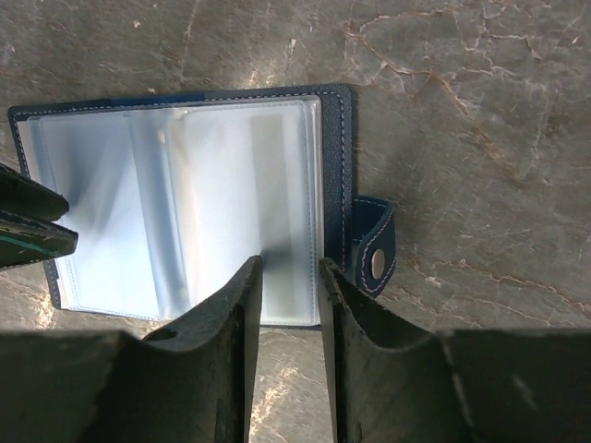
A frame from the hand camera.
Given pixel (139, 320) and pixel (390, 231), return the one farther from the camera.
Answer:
pixel (139, 320)
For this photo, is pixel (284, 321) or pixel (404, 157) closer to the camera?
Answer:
pixel (404, 157)
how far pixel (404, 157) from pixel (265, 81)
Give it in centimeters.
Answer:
roughly 6.1 cm
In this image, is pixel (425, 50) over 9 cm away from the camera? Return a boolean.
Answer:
true
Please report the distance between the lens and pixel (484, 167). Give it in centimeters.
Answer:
roughly 13.3 cm
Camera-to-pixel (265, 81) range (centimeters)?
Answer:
roughly 14.2 cm
